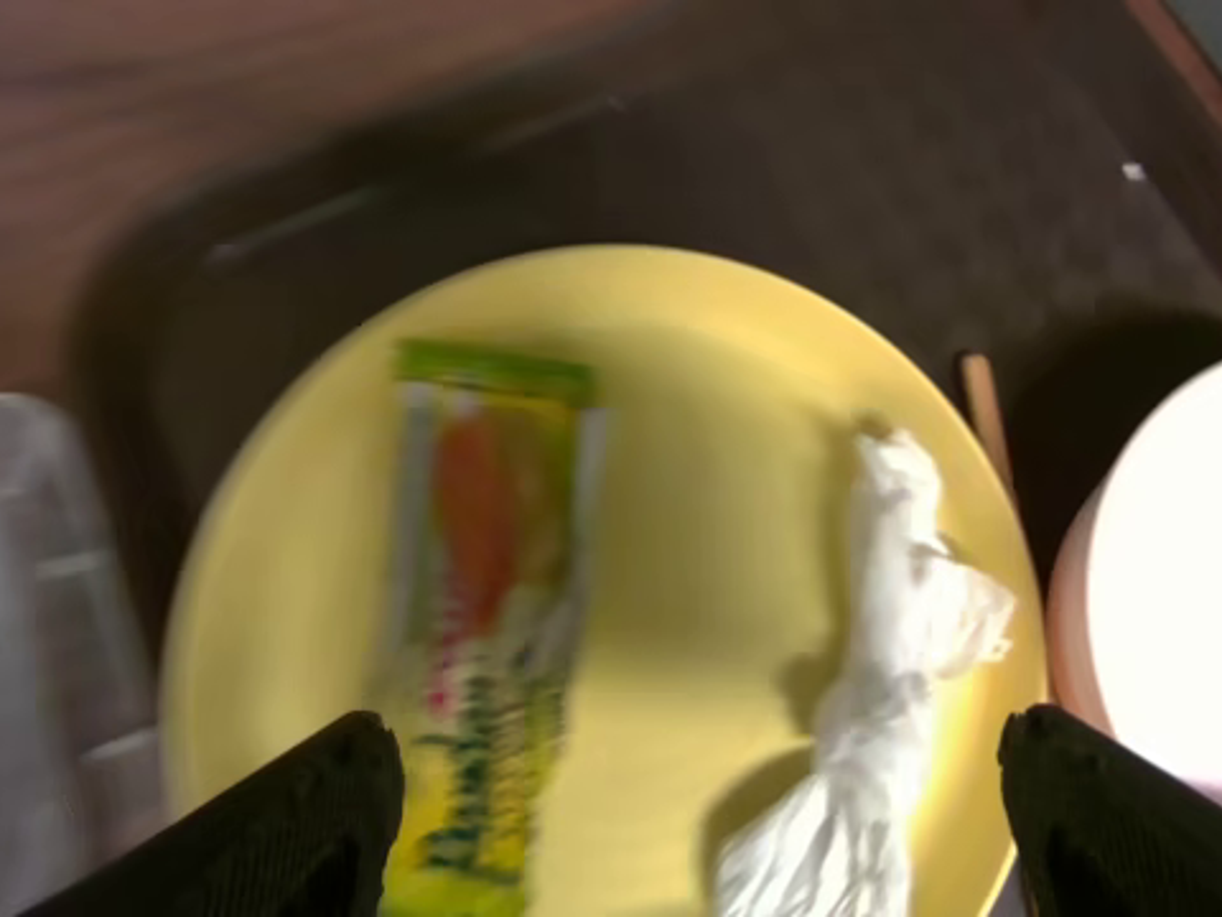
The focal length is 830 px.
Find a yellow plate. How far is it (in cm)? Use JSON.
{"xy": [688, 385], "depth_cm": 21.0}
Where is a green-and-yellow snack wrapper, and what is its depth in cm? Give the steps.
Location: (484, 638)
Edge pixels: (391, 627), (576, 640)
Apparent span = sqrt((576 - 391)^2 + (640 - 627)^2) = 185 px
True span: about 4.3 cm
Distance from the camera = focal length * true span / apparent span = 830 * 4.3 / 185 = 19.3 cm
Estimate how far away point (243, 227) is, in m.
0.222
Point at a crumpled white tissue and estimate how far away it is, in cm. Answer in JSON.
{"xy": [892, 661], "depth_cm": 17.3}
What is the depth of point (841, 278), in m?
0.223
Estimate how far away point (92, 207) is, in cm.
22.4
